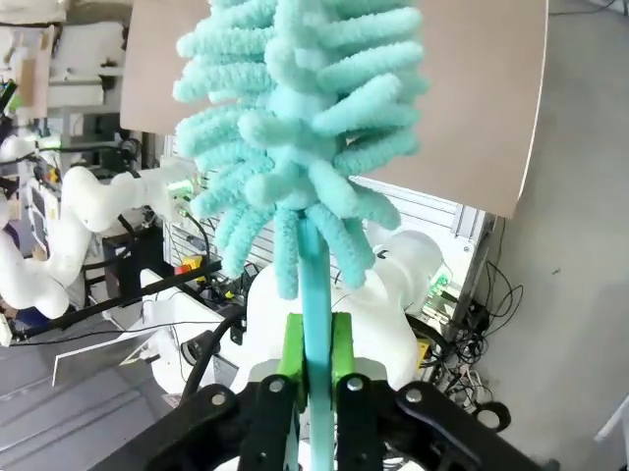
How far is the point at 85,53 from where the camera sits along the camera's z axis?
8.973 feet

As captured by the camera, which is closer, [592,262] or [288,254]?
[288,254]

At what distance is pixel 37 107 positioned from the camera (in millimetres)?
1755

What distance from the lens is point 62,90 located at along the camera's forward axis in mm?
2226

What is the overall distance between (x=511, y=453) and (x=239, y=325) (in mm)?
977

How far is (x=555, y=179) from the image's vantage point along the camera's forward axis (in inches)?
44.94

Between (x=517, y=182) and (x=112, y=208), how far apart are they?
953 mm

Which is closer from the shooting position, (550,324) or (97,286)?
(550,324)

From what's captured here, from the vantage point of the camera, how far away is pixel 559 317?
122.1 cm

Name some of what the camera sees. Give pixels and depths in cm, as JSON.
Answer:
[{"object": "duster", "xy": [306, 119], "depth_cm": 9.0}]

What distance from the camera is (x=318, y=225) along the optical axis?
0.103m

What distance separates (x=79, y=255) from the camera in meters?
0.885

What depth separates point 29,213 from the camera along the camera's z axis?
2527mm

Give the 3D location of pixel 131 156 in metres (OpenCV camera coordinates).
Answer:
(-1.395, -0.658, 2.399)

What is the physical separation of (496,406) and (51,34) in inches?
135.94

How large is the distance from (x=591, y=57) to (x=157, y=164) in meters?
2.674

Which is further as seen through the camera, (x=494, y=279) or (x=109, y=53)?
(x=109, y=53)

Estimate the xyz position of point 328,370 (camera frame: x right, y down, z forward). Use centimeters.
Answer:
(0.5, 4.6, 12.3)
